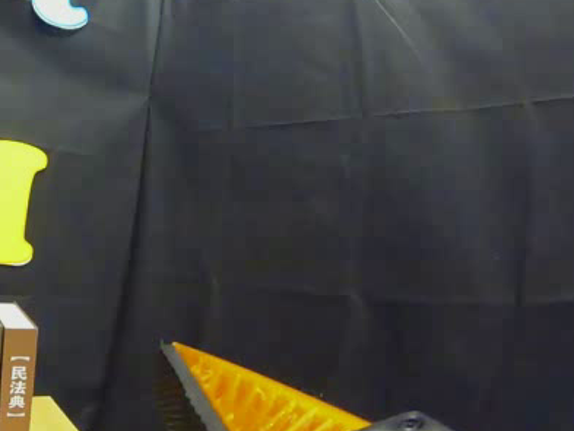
For this image, determine the depth of the spot at pixel (81, 10). Roughly is fine.
Answer: 104 centimetres
I'd like to know the distance between the spot at pixel (281, 246) and the spot at pixel (129, 184). Roughly is fine.
Answer: 48 centimetres
i need the depth for the spot at pixel (421, 219)
Roughly is fine.
Answer: 85 centimetres
Say which is more distant from the camera: the spot at pixel (387, 19) or the spot at pixel (218, 82).
Answer: The spot at pixel (218, 82)
Does the spot at pixel (281, 246) lie beyond 60 centimetres of the camera?
Answer: Yes
Give me the depth of the spot at pixel (129, 184). Roughly is fine.
Answer: 118 centimetres
For this image, determine the depth of the spot at pixel (187, 203). Roughly is fine.
Answer: 111 centimetres
